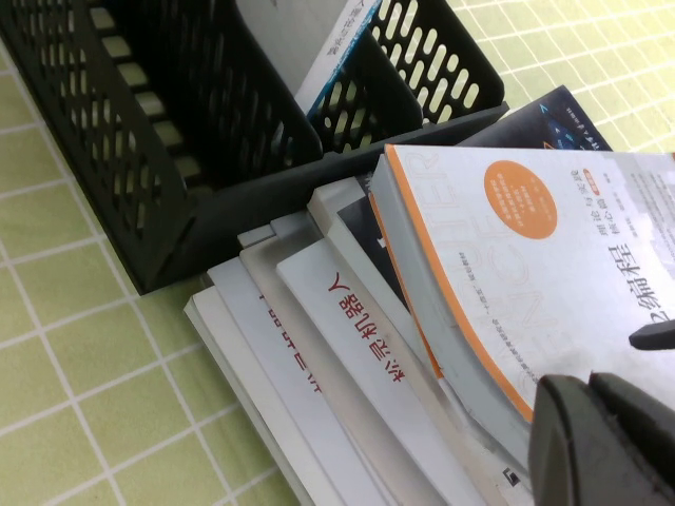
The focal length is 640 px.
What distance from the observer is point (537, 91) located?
664 millimetres

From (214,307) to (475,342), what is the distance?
0.472ft

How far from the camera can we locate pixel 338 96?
0.47 metres

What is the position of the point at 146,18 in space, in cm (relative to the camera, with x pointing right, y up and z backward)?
(-13.4, 16.6, -44.5)

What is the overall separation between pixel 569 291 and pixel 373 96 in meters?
0.19

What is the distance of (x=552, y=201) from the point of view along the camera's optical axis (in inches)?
13.90

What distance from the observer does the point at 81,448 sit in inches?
12.76

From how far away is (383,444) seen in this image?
0.33 m

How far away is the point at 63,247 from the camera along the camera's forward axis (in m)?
0.37

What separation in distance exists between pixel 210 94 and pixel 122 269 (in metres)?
0.12

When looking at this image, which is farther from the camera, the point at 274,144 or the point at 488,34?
the point at 488,34

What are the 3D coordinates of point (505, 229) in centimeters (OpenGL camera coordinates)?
(8.2, 1.5, -32.0)

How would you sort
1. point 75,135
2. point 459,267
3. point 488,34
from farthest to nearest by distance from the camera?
1. point 488,34
2. point 75,135
3. point 459,267

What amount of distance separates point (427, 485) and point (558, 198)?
0.560 ft

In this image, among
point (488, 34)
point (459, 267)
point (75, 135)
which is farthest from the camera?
point (488, 34)

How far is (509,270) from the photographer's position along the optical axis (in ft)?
1.00

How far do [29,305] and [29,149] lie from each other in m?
0.10

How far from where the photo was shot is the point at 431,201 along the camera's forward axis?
304 millimetres

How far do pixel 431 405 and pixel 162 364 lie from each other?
0.495 ft

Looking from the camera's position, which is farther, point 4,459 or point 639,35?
point 639,35

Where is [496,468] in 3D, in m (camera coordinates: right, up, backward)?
(0.076, -0.103, -0.317)

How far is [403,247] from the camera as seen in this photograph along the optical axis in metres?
0.30

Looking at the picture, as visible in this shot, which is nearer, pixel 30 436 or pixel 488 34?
pixel 30 436
